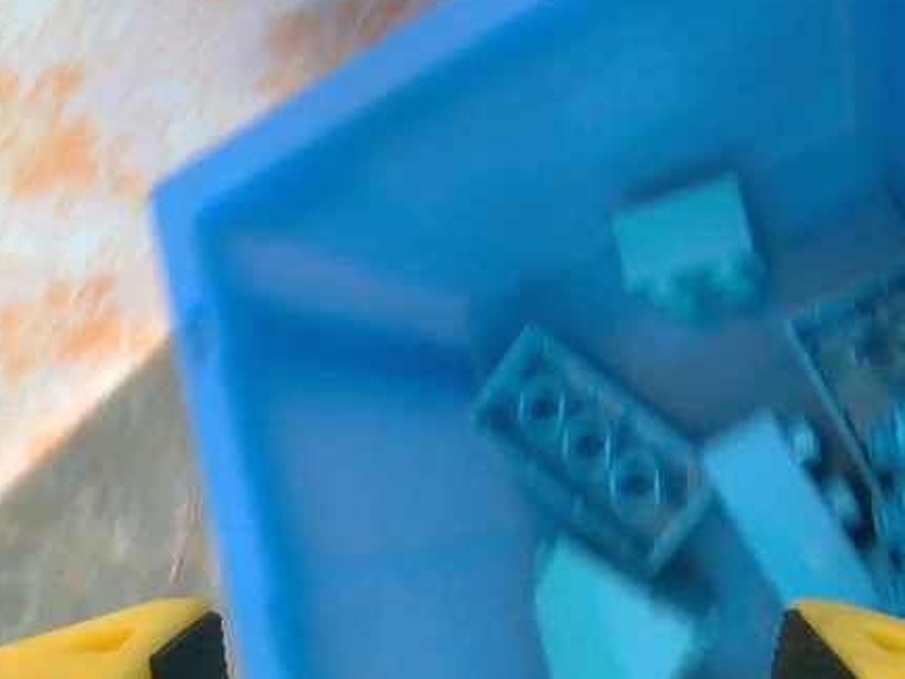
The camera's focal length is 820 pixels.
Which way, left or right, should the robot turn its wrist to bring the blue bin at 801,13 to the middle of the picture?
=> Right
Starting at the middle of the photo, does the path to the blue bin at 801,13 head towards or away from the left border?
=> Away from
